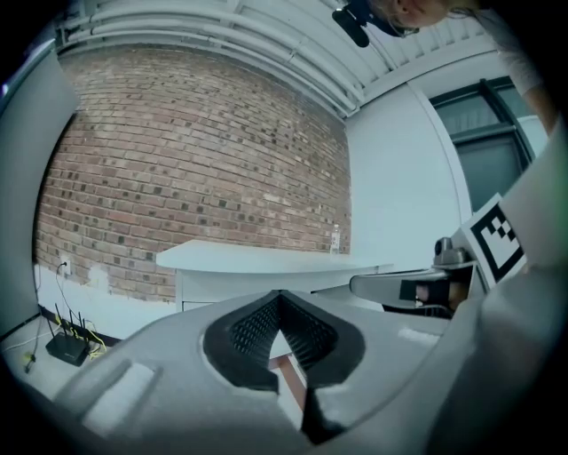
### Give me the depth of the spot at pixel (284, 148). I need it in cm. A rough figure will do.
approximately 101 cm

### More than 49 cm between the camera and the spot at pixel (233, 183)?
yes

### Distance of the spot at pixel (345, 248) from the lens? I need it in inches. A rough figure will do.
approximately 52 in

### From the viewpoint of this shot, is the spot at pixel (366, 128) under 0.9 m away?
no

